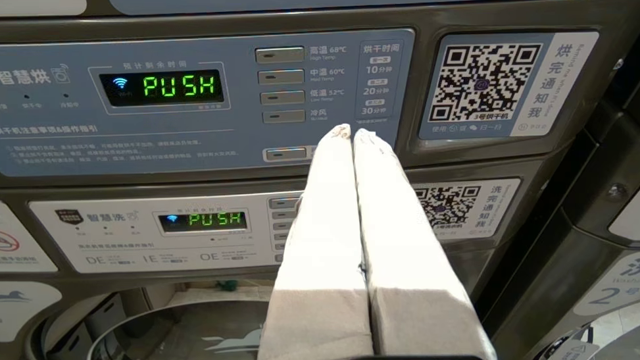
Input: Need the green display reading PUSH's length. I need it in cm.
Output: close to 6.9 cm
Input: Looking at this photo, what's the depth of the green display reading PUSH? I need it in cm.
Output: Its depth is about 25.5 cm.
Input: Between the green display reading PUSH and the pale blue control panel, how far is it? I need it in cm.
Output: roughly 6.0 cm
